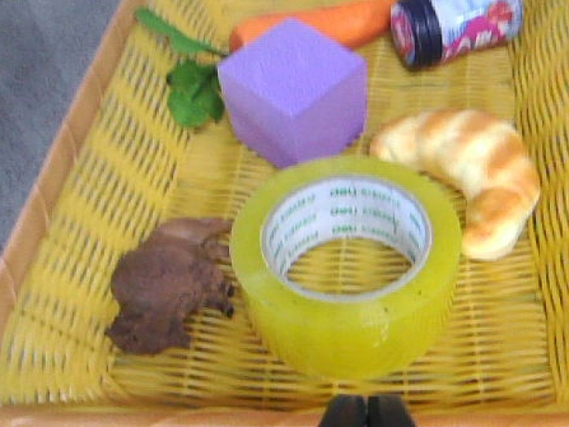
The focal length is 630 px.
Width across the tape at [365, 334], please.
A) 62 millimeters
B) 165 millimeters
C) 101 millimeters
D) 38 millimeters
Answer: C
For this image, determine the depth of the cube at [295, 88].
A) 93 millimeters
B) 178 millimeters
C) 651 millimeters
D) 341 millimeters
Answer: D
